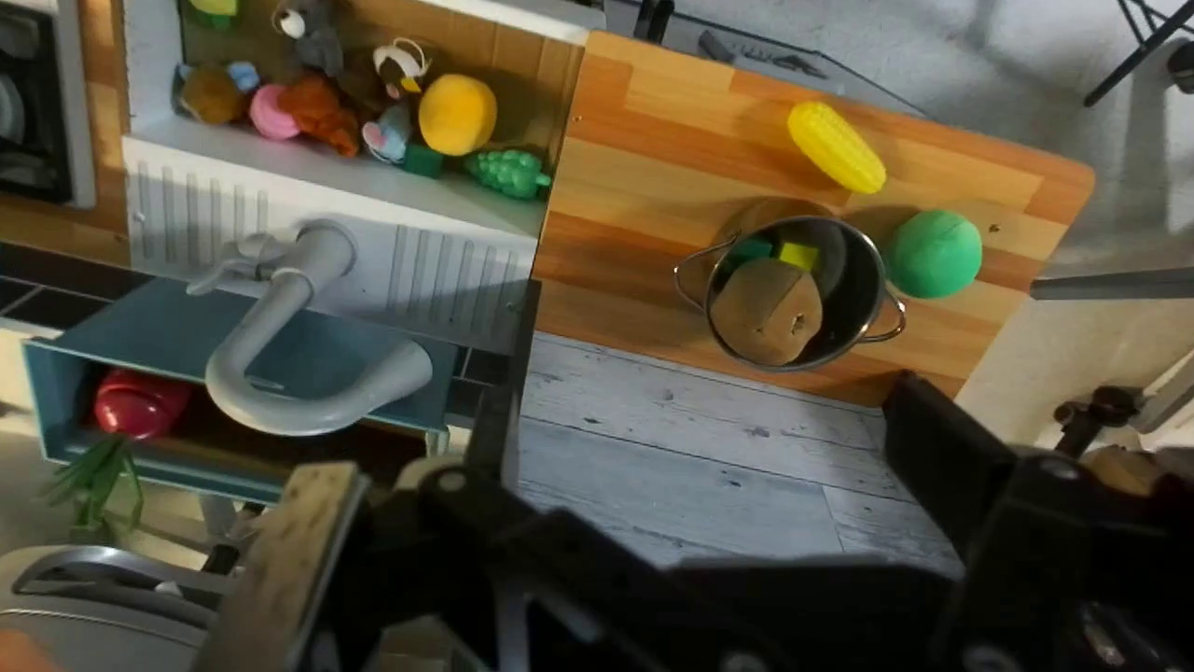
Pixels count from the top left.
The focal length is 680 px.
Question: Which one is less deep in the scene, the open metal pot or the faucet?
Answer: The faucet is nearer.

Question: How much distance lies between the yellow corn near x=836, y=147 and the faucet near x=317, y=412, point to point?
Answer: About 15 inches, straight-line.

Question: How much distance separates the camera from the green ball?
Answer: The camera is 20 inches from the green ball.

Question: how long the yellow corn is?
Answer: Estimated 4 inches.

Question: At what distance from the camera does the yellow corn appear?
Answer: Somewhere near 19 inches.

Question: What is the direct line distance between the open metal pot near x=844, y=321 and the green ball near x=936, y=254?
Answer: Around 3 inches.

